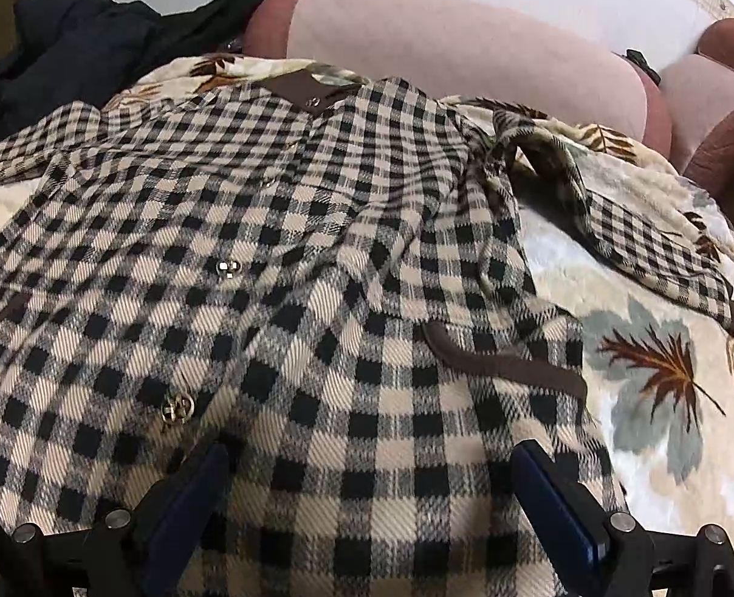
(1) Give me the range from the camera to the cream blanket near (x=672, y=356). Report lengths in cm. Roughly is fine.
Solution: Depth: 21 centimeters.
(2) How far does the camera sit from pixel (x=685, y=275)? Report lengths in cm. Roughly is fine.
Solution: Around 28 centimeters.
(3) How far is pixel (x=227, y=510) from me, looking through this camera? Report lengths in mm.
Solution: Its depth is about 109 millimeters.
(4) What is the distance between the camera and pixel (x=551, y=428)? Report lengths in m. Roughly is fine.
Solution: Roughly 0.13 meters.
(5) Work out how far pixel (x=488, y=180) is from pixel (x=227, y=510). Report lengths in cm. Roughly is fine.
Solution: The distance is about 28 centimeters.
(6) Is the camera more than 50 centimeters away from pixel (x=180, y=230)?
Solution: No.
